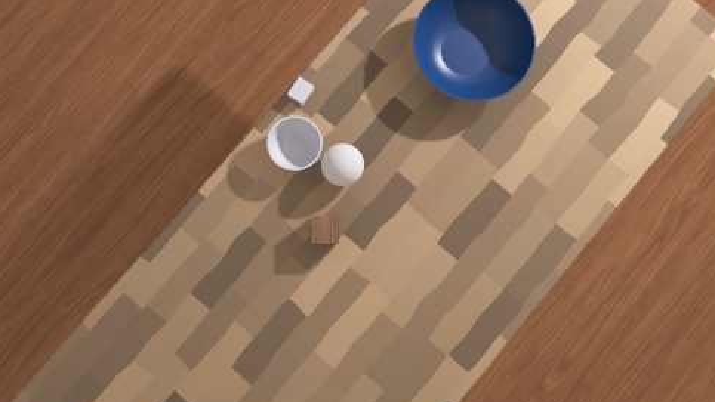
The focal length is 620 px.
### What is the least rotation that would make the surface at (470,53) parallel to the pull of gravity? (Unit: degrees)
90

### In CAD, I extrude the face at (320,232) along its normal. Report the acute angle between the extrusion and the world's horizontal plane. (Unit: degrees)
90

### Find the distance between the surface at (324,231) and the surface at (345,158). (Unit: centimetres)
11.5

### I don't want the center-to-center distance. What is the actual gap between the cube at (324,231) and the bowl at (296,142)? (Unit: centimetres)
7.3

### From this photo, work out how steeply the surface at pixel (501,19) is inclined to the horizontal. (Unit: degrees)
48

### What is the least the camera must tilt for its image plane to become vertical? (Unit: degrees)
84

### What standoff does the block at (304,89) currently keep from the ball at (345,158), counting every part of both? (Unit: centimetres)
8.5

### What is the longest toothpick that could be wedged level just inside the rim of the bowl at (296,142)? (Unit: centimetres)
8.0

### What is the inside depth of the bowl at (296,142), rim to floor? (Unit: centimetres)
4.2

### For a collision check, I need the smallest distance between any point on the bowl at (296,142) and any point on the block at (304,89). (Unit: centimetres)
2.8

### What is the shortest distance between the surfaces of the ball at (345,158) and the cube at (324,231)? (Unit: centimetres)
4.6

